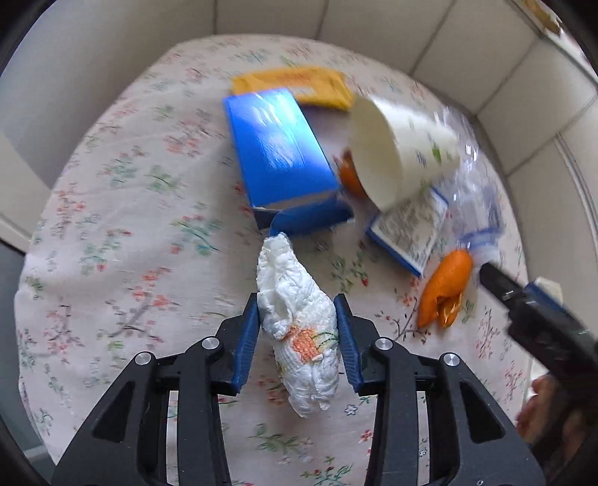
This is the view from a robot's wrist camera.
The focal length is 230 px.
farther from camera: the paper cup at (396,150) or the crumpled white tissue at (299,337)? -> The paper cup is more distant.
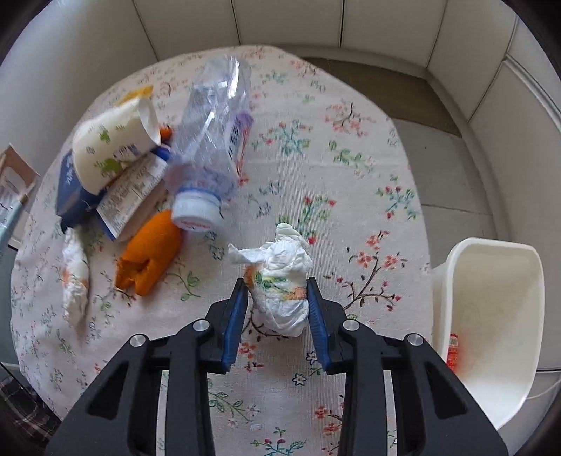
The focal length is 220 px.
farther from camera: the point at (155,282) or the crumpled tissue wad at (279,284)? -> The point at (155,282) is more distant.
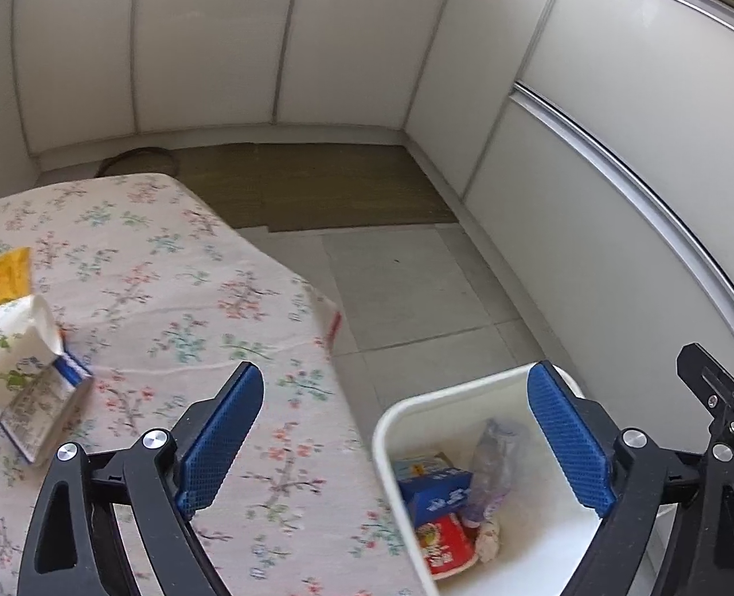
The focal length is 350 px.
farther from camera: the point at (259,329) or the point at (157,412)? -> The point at (259,329) is more distant.
